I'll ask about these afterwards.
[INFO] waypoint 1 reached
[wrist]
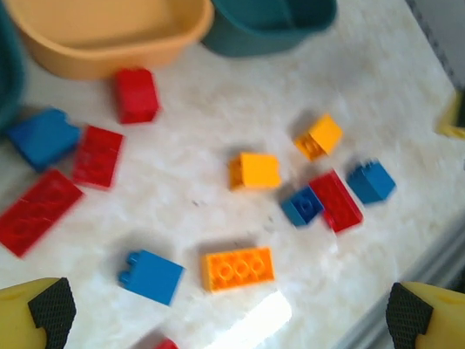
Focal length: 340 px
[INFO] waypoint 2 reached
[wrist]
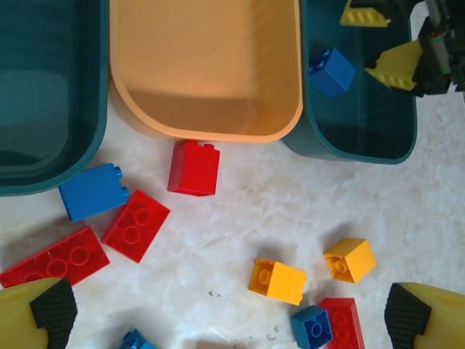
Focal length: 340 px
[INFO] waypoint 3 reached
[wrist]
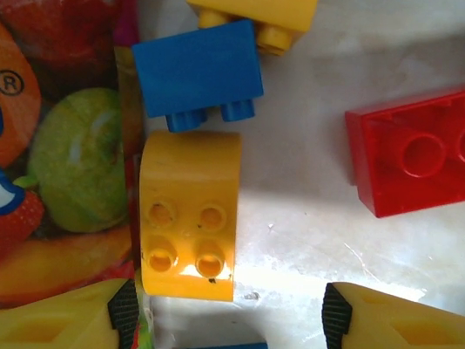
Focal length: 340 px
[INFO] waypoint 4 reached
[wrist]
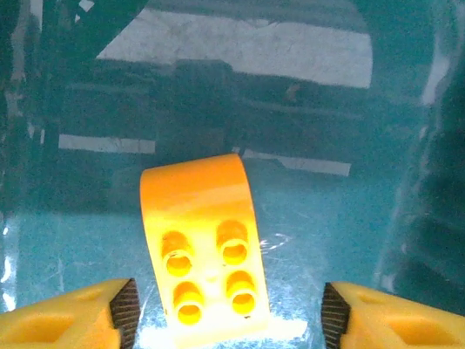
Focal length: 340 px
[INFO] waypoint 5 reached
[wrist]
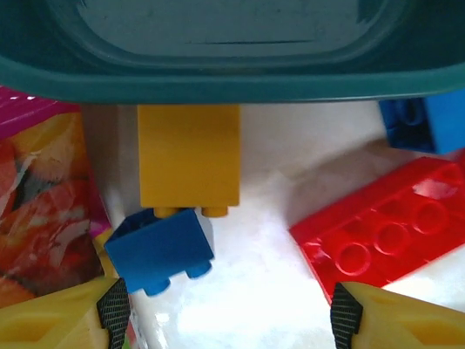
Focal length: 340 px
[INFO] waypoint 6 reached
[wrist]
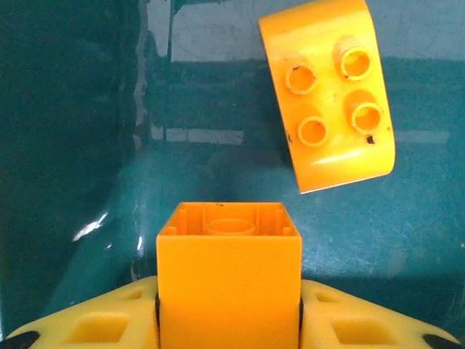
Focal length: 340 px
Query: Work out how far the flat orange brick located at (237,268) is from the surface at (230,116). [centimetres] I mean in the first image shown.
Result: 15.7
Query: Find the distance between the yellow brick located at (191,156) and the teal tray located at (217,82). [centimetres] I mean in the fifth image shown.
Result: 4.0
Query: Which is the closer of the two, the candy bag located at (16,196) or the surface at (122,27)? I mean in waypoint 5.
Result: candy bag located at (16,196)
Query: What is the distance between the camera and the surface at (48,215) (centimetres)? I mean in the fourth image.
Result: 11.0
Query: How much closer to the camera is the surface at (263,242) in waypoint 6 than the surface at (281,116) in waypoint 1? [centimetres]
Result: 32.2
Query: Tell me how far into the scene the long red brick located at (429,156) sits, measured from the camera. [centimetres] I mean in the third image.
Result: 10.0
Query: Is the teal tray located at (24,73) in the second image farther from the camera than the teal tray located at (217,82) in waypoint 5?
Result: yes
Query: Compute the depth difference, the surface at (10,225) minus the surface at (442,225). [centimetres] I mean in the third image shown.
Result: -4.1
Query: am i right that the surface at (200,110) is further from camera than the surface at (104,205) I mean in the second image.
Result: yes
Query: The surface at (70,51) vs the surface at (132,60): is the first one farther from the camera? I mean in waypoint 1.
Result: no
